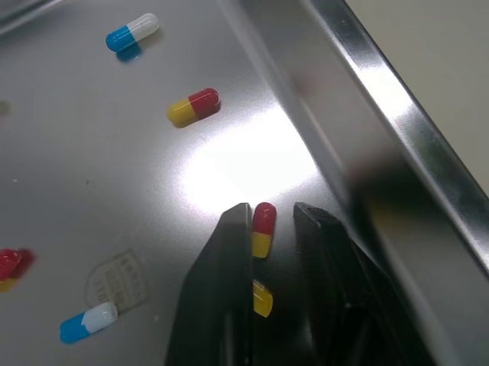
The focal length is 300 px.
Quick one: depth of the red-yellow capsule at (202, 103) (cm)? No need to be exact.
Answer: About 11 cm.
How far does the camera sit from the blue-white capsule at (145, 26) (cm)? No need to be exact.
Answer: 12 cm, roughly.
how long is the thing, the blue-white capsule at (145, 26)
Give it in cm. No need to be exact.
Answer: I make the blue-white capsule at (145, 26) about 2 cm.
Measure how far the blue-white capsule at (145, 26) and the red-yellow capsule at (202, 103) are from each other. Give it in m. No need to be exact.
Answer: About 0.05 m, straight-line.
